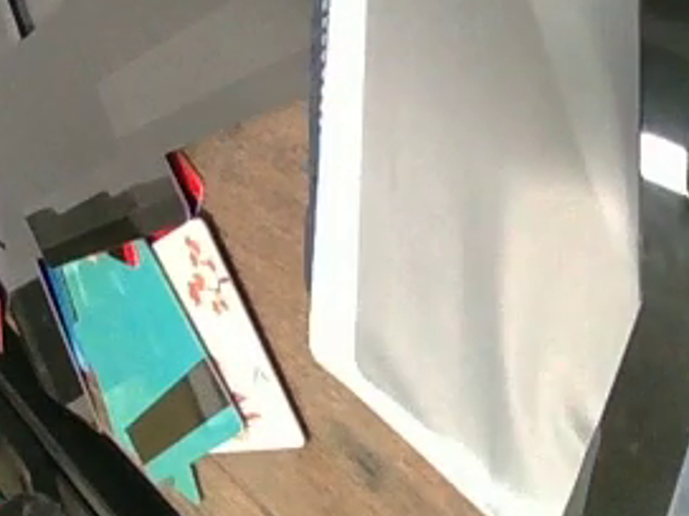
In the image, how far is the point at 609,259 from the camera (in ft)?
0.349

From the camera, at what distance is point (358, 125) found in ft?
0.434

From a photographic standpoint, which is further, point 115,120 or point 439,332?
point 115,120

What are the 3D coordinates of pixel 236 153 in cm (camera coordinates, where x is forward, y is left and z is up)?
(19.2, 2.1, 2.1)

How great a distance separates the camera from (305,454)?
218 mm

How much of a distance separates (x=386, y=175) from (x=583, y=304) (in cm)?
3.3

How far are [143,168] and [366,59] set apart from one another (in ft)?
0.350

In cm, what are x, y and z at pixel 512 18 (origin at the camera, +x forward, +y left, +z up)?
(10.4, -1.8, 2.6)

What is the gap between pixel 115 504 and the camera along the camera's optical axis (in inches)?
14.10

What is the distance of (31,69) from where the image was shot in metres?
0.247

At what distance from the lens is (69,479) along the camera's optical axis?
1.258 ft

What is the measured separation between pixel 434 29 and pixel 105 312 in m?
0.187

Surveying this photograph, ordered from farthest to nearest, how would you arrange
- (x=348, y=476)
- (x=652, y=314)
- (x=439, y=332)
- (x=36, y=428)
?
1. (x=36, y=428)
2. (x=348, y=476)
3. (x=439, y=332)
4. (x=652, y=314)

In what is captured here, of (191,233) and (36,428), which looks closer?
(191,233)

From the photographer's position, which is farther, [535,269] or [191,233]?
[191,233]

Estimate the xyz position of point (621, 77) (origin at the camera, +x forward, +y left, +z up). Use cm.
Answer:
(9.6, -2.7, 1.8)

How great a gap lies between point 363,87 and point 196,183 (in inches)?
3.49

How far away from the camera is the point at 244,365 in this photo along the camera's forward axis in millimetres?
222

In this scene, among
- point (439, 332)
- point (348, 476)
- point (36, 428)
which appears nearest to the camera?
point (439, 332)

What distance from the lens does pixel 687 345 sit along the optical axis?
0.339 ft

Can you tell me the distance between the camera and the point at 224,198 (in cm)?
20.3

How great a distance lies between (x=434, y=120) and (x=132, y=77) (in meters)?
0.108

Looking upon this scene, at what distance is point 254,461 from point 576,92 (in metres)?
0.162
